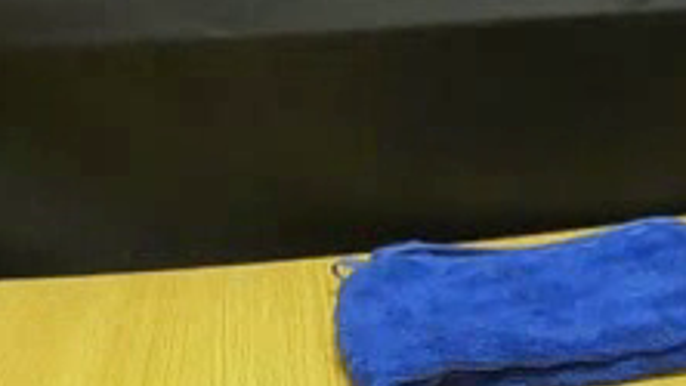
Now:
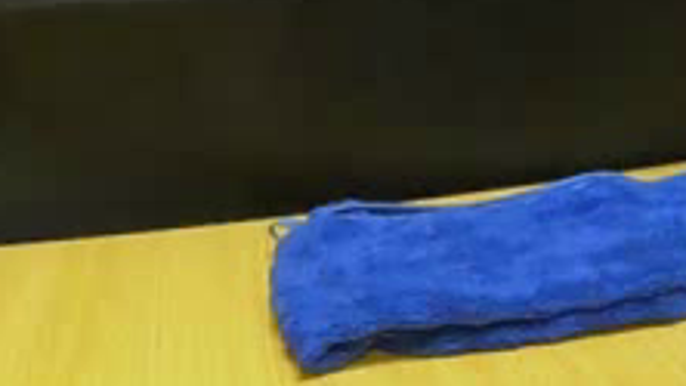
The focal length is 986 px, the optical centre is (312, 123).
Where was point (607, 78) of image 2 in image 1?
[669, 125]
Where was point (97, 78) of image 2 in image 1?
[165, 113]
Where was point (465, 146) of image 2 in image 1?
[525, 188]
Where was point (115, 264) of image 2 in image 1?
[178, 297]
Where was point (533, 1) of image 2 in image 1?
[596, 46]
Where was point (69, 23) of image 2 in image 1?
[139, 58]
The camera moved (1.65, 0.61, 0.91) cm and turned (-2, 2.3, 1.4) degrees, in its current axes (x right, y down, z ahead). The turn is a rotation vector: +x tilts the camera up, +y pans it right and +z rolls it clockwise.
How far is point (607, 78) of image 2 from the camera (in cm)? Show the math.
Same point in image 1: (669, 125)
Lens distortion: too large to triangulate
Depth by eye ≈ 66.1 cm
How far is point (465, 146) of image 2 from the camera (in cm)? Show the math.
Same point in image 1: (525, 188)
Lens distortion: too large to triangulate
Depth by eye ≈ 67.5 cm
